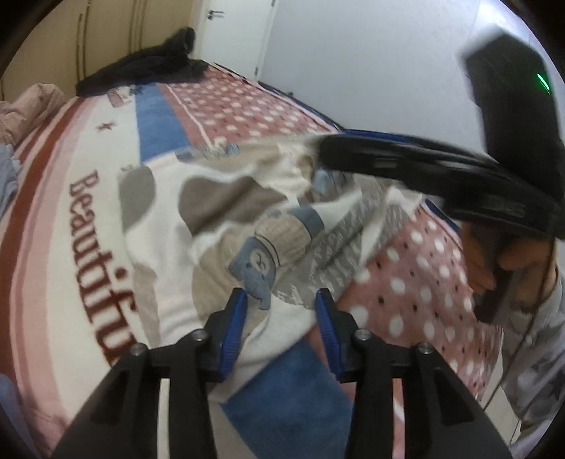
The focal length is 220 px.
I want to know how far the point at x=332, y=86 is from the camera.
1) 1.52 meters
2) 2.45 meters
1
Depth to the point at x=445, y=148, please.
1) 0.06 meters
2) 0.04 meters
1
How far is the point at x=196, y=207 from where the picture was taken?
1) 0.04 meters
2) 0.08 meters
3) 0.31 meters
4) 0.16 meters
4
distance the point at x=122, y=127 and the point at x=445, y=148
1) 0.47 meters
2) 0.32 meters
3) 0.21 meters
1
